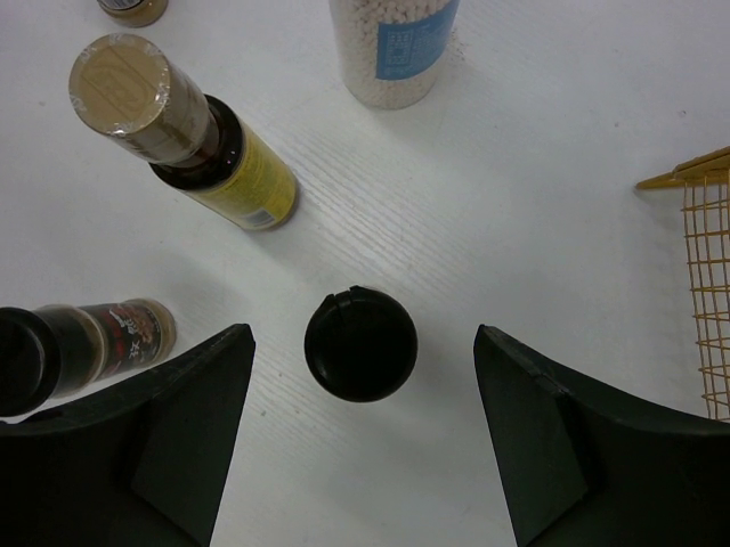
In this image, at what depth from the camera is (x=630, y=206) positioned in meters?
0.26

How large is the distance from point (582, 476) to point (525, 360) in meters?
0.04

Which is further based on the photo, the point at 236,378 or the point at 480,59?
the point at 480,59

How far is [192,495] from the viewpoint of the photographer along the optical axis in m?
0.10

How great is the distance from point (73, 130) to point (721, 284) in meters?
0.40

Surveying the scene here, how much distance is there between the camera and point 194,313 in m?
0.27

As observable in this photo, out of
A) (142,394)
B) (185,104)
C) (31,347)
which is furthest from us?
(31,347)

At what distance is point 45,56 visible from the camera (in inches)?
10.67

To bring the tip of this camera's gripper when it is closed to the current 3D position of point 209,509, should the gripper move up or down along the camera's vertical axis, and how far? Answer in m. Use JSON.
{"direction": "down", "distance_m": 0.039}

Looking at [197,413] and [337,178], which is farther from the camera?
[337,178]

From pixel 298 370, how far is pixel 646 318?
8.11 inches

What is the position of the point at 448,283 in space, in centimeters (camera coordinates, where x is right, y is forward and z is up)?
(5.1, 26.3, -0.7)

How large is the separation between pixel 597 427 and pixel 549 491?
0.03m

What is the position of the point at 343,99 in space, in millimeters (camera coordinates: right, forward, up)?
(-10, 267, 103)

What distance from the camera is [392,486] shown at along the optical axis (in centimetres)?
26.1

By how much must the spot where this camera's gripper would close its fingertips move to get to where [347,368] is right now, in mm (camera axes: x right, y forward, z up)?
(-5, 9, -13)

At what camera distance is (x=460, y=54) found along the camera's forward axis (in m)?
0.27

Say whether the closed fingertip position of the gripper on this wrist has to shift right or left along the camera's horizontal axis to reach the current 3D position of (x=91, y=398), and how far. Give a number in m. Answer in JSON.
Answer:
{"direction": "left", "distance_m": 0.052}

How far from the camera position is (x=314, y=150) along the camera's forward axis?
267 millimetres

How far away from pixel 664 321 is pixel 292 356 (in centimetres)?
21.9

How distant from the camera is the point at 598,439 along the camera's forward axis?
0.07m

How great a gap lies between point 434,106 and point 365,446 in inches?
8.04

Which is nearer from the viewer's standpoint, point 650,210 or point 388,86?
point 388,86

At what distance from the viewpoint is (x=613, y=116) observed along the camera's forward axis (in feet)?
0.86

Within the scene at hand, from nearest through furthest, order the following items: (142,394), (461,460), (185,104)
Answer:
1. (142,394)
2. (185,104)
3. (461,460)

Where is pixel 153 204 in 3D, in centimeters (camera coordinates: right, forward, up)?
(-12.4, 26.8, 4.0)

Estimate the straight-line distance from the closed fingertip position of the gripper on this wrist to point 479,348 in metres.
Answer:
0.04
